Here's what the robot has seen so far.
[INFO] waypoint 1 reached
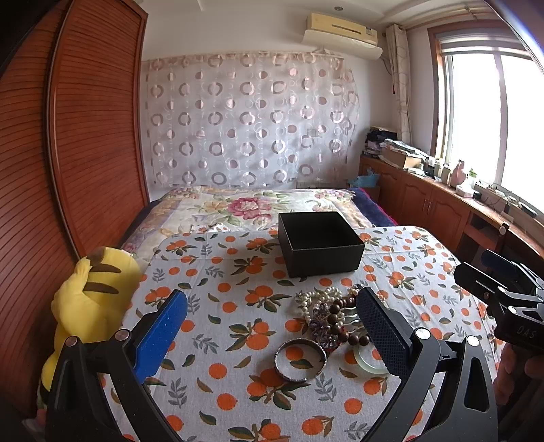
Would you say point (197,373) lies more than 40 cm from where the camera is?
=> No.
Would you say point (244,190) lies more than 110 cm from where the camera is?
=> Yes.
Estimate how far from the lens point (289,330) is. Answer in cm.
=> ~24.8 cm.
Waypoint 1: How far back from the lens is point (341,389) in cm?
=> ~17.2 cm.
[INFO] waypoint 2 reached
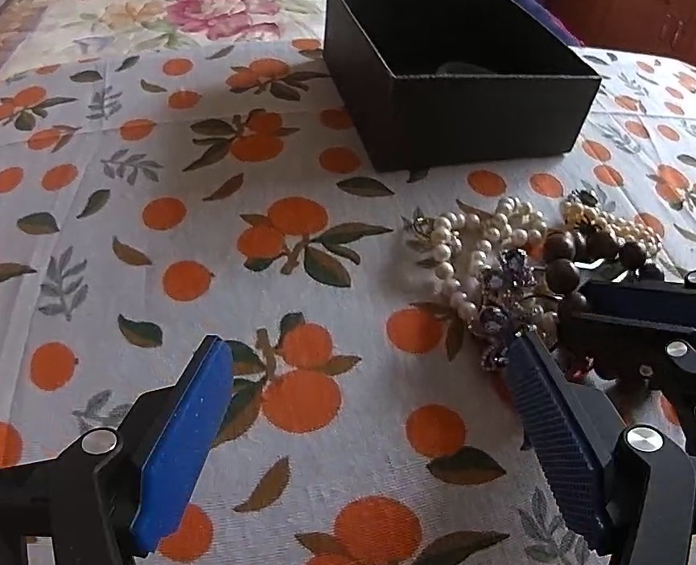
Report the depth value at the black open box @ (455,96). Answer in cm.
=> ~21.4 cm.
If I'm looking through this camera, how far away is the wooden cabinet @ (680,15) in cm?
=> ~110.1 cm.
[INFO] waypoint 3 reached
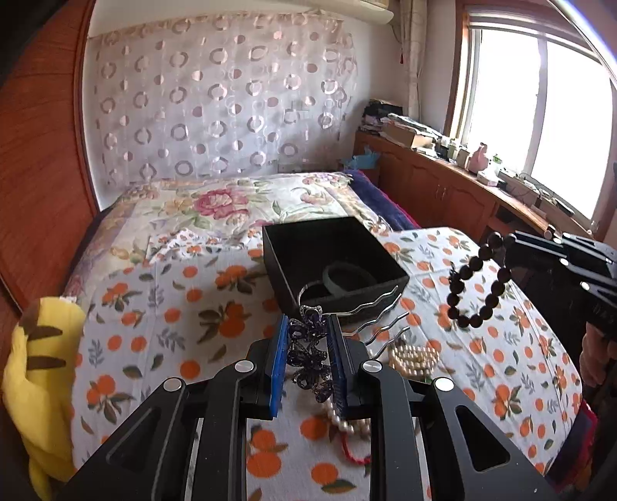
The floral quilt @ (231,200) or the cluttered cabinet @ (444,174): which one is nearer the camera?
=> The floral quilt.
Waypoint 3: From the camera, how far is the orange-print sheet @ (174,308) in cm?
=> ~23.7 cm.
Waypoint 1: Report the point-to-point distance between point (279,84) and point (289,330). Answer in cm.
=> ~216.3 cm.
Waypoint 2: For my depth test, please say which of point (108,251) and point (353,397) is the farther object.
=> Point (108,251).
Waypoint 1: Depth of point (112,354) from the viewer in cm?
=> ~4.8 cm.
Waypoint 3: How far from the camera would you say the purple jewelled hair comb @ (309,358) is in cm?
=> ~11.9 cm.
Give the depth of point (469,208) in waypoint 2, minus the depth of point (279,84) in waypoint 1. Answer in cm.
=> -147.6 cm.
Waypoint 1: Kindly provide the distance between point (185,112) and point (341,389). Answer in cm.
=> ~227.9 cm.
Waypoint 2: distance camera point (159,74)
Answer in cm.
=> ~28.8 cm.
